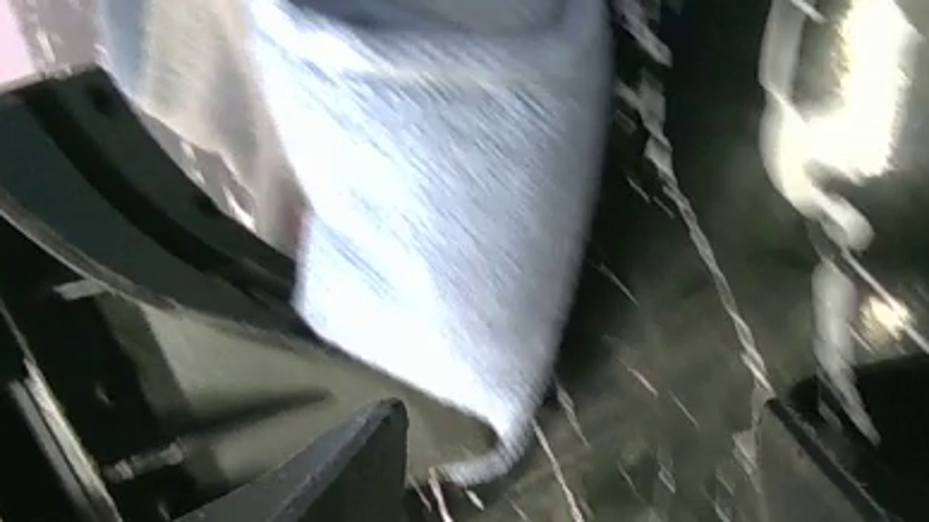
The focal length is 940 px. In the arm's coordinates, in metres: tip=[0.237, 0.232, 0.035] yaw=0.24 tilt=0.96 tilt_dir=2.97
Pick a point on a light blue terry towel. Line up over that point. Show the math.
Light blue terry towel: at (355, 5)
Spot straight below the gripper: (701, 365)
Offset right in the image ≈ -0.044 m
Offset up in the image ≈ 0.058 m
Image right, in the arm's axes = (cos(yaw), sin(yaw)) = (cos(0.24), sin(0.24)) = (0.971, 0.238)
Image up, in the arm's axes = (-sin(yaw), cos(yaw)) = (-0.238, 0.971)
Move = offset right × image right + offset up × image up = -0.044 × (0.971, 0.238) + 0.058 × (-0.238, 0.971) = (-0.057, 0.046) m
Goal = tip + move = (0.237, 0.232) + (-0.057, 0.046) = (0.180, 0.278) m
Length of the move = √((-0.057)² + 0.046²) = 0.073 m
Lined up already (within 0.02 m)? 0.073 ≥ 0.02, so no
